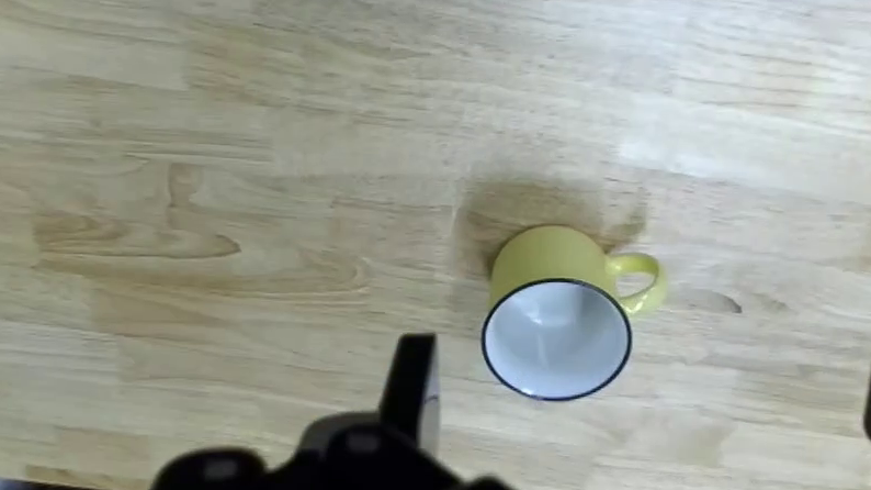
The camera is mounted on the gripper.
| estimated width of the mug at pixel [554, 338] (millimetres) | 98 |
